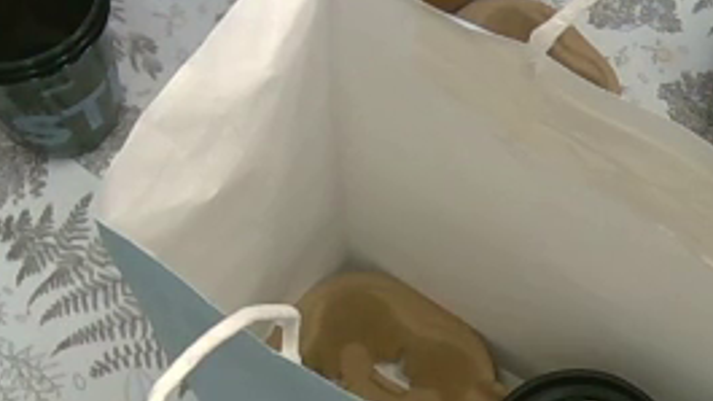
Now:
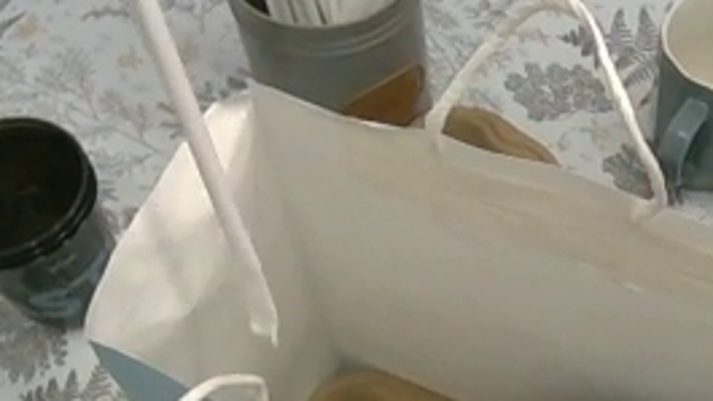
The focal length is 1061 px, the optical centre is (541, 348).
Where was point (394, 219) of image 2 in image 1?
[457, 130]
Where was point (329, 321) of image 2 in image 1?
[348, 215]
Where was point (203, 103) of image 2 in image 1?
out of view
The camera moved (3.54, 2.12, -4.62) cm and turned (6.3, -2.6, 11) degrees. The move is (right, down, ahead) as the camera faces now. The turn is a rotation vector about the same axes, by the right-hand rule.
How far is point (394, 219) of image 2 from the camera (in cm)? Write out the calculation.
Same point in image 1: (457, 130)
Lens distortion: small
Without the rotation = (457, 130) rotated by (-6.3, 2.6, -11) degrees = (478, 264)
Shift in x = 478 - 394 = 84 px
Pixels from centre = 478 - 541 = -63 px
Depth = (focal length * move right - pixels from centre * move ahead) / shift = (1061 * 3.54 - (-63) * (-4.62)) / 84 = (3755.94 - 291.06) / 84 = 3464.88 / 84 = 41.2 cm
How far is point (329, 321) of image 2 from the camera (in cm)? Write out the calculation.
Same point in image 1: (348, 215)
Lens distortion: small
Without the rotation = (348, 215) rotated by (-6.3, 2.6, -11) degrees = (388, 366)
Shift in x = 388 - 329 = 59 px
Pixels from centre = 388 - 541 = -153 px
Depth = (focal length * move right - pixels from centre * move ahead) / shift = (1061 * 3.54 - (-153) * (-4.62)) / 59 = (3755.94 - 706.86) / 59 = 3049.08 / 59 = 51.7 cm
